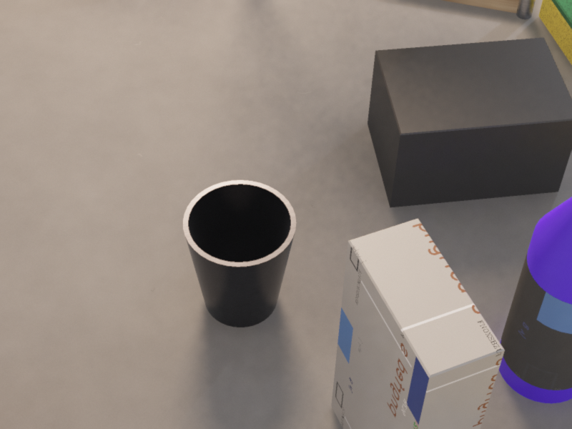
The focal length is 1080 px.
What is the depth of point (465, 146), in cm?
71.0
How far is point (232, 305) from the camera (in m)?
0.657
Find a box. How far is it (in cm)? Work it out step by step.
Location: (469, 121)
Opposite edges: (464, 44), (476, 198)
Size in pixels = sqrt((476 - 464)**2 + (198 - 44)**2) = 154 px
True size ~ 10.8 cm
Distance from the camera = focal length * true size / size in pixels = 1080 * 10.8 / 154 = 75.7 cm
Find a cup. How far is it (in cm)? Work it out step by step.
Location: (239, 237)
Opposite edges: (215, 318), (250, 181)
Size in pixels = sqrt((250 - 215)**2 + (318 - 181)**2) = 141 px
True size ~ 9.0 cm
Distance from the camera = focal length * true size / size in pixels = 1080 * 9.0 / 141 = 68.9 cm
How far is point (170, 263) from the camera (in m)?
0.713
